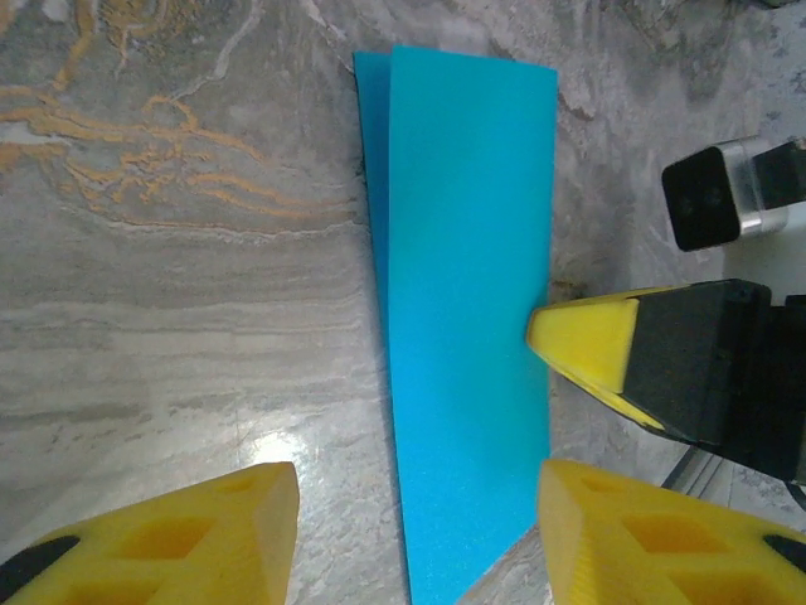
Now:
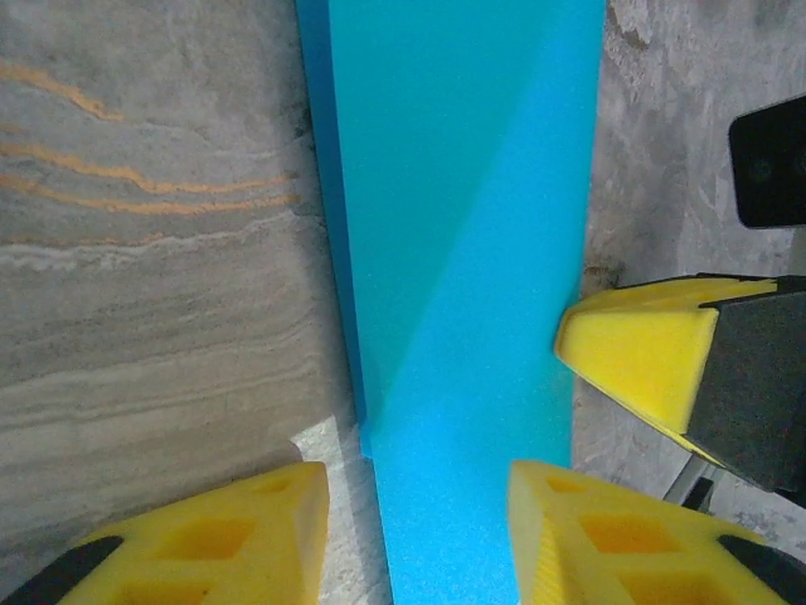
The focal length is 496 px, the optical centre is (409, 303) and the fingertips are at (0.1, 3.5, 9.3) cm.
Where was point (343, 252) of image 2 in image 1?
[380, 249]
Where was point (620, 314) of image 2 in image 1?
[570, 308]
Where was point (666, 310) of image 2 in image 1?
[602, 302]
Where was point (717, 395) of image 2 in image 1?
[643, 363]
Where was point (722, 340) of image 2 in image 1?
[643, 322]
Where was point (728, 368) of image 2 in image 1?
[650, 343]
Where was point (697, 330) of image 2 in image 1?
[623, 314]
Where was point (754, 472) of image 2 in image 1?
[680, 425]
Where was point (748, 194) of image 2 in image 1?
[681, 226]
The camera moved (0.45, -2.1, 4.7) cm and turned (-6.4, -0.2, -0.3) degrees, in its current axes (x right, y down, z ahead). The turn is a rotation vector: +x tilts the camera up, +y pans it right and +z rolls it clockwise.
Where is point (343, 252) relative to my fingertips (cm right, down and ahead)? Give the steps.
Same point in image 1: (380, 249)
Lens distortion: small
Without the rotation = (380, 249) rotated by (6.4, 0.2, 0.3) degrees = (382, 192)
Shift in y = 192 - 252 = -60 px
Pixels from centre = 192 - 303 = -111 px
Depth = (focal length × move down - pixels from centre × move ahead) / shift = (496 × (-2.1) - (-111) × 4.7) / (-60) = (-1041.6 - (-521.7)) / (-60) = -519.9 / (-60) = 8.7 cm
Right of the camera = (x - centre x) × depth / focal length = (343 - 409) × 8.7 / 496 = -1.2 cm
Down from the camera = (y - centre y) × depth / focal length = (252 - 303) × 8.7 / 496 = -0.9 cm
Offset = (right, down, depth) - fingertips = (-1.2, -0.9, 8.7) - (0.1, 3.5, 9.3) = (-1.3, -4.4, -0.6) cm
Is that point where the fingertips would close? no
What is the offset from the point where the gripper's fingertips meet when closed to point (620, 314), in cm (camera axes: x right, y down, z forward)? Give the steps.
Same point in image 1: (570, 308)
Lens distortion: small
Without the rotation = (570, 308) rotated by (6.4, 0.2, 0.3) degrees = (573, 253)
Shift in y = 253 - 314 = -61 px
Pixels from centre = 253 - 303 = -50 px
Depth = (focal length × move down - pixels from centre × move ahead) / shift = (496 × (-2.1) - (-50) × 4.7) / (-61) = (-1041.6 - (-235)) / (-61) = -806.6 / (-61) = 13.2 cm
Right of the camera = (x - centre x) × depth / focal length = (620 - 409) × 13.2 / 496 = 5.6 cm
Down from the camera = (y - centre y) × depth / focal length = (314 - 303) × 13.2 / 496 = 0.3 cm
Offset = (right, down, depth) - fingertips = (5.6, 0.3, 13.2) - (0.1, 3.5, 9.3) = (5.5, -3.2, 3.9) cm
Is that point where the fingertips would close? no
